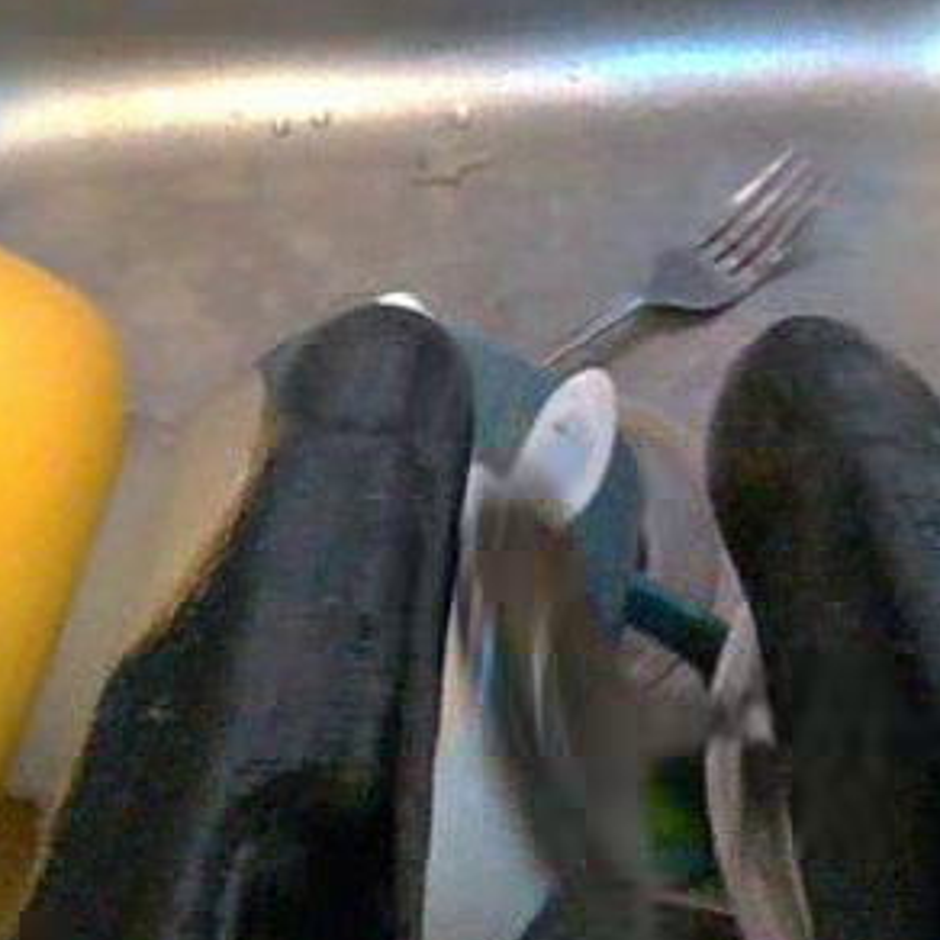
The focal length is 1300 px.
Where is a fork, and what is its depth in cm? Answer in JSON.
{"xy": [693, 278], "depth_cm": 32.8}
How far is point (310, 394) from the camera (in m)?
0.086
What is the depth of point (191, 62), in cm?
34.1
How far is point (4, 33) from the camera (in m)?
0.321
